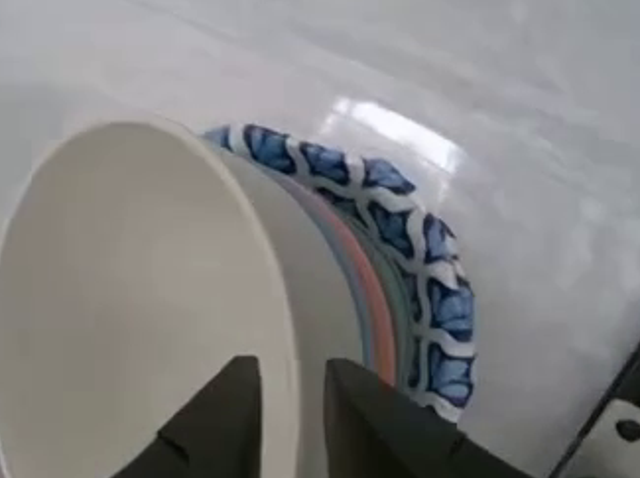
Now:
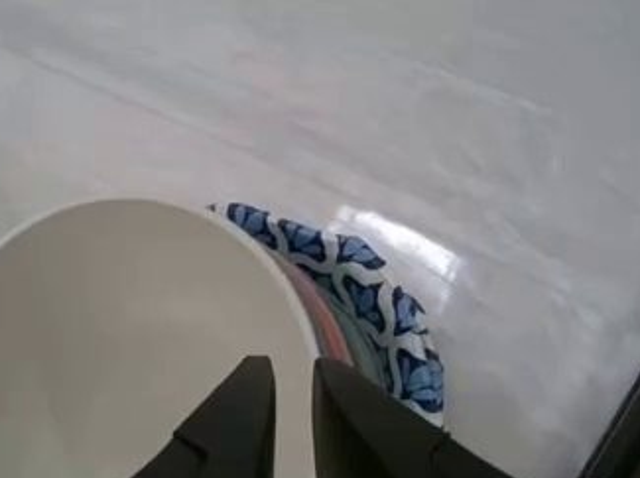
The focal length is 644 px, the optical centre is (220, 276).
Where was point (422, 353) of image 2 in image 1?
[453, 281]
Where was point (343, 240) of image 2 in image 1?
[370, 165]
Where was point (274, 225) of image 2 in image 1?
[294, 148]
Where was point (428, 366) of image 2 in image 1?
[459, 295]
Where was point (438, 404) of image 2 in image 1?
[468, 332]
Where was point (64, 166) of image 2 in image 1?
[58, 78]
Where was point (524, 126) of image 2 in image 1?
[565, 24]
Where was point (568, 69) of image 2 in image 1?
out of view
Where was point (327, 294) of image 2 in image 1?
[351, 218]
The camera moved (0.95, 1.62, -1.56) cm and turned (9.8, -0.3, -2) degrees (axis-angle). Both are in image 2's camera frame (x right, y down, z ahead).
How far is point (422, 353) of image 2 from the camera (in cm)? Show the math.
Match in image 1: (453, 281)
Lens distortion: small
Corrected for the turn = (453, 281) rotated by (-9.8, 0.3, 2) degrees = (459, 401)
Shift in y = 401 - 353 = 48 px
Pixels from centre = 401 - 276 = 125 px
Depth = (focal length * move down - pixels from centre * move ahead) / shift = (644 * 1.62 - 125 * (-1.56)) / 48 = (1043.28 - (-195)) / 48 = 1238.28 / 48 = 25.8 cm
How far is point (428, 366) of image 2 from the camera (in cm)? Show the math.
Match in image 1: (459, 295)
Lens distortion: small
Corrected for the turn = (459, 295) rotated by (-9.8, 0.3, 2) degrees = (465, 416)
Shift in y = 416 - 366 = 50 px
Pixels from centre = 416 - 276 = 140 px
Depth = (focal length * move down - pixels from centre * move ahead) / shift = (644 * 1.62 - 140 * (-1.56)) / 50 = (1043.28 - (-218.4)) / 50 = 1261.68 / 50 = 25.2 cm
